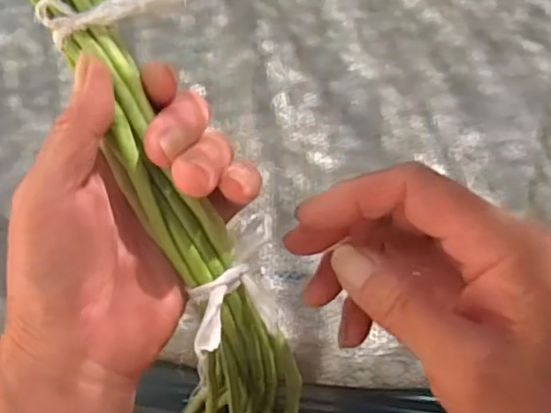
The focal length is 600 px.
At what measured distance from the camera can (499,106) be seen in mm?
531

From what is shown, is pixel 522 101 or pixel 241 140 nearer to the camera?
pixel 241 140

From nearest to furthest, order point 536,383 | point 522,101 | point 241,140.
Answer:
1. point 536,383
2. point 241,140
3. point 522,101

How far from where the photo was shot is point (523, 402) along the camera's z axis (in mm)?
237

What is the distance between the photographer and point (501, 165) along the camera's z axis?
493 mm

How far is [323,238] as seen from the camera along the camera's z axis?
0.955 ft

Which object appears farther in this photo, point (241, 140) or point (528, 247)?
point (241, 140)

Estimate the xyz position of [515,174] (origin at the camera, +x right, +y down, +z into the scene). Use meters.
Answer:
(0.168, -0.024, 0.489)

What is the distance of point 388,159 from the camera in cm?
47.1

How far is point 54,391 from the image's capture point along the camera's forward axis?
0.784ft

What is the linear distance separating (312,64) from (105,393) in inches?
14.15

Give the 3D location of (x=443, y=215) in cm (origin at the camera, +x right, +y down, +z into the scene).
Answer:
(6.4, 0.3, 26.3)

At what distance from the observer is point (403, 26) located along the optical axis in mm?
583

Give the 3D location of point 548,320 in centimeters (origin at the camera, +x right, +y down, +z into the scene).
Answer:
(9.4, 4.0, 24.3)

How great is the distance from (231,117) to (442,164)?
0.536 feet

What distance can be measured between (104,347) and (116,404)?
1.09 inches

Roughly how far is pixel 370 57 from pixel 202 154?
0.343 m

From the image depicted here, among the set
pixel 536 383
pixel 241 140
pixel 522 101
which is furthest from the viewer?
pixel 522 101

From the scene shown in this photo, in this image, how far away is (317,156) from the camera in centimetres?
46.9

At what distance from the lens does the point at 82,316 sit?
236mm

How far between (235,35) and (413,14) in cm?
17.1

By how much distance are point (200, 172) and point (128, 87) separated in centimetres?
6.3
